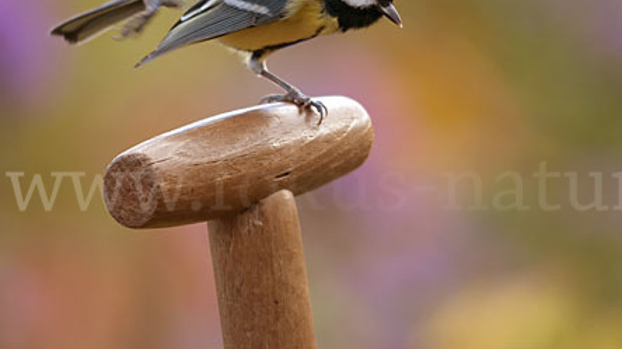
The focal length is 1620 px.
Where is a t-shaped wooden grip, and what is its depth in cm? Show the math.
Position in the image: (236, 161)
Edges: (104, 198), (370, 125)
Size in pixels = √((370 - 104)² + (198 - 125)²) = 276 px
Real size ≈ 9.5 cm
Distance from the camera = focal length · real size / size in pixels = 1620 · 9.5 / 276 = 55.8 cm
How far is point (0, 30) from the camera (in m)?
0.89
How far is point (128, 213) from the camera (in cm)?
54.1
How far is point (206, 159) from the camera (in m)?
0.55
